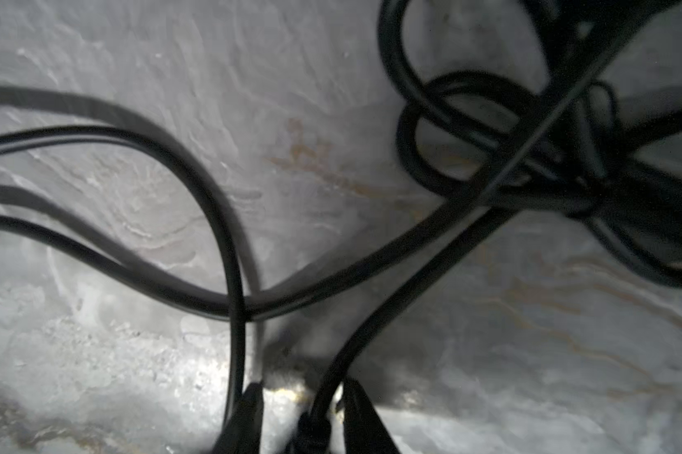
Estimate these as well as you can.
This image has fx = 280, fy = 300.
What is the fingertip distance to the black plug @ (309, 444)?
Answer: roughly 1.3 centimeters
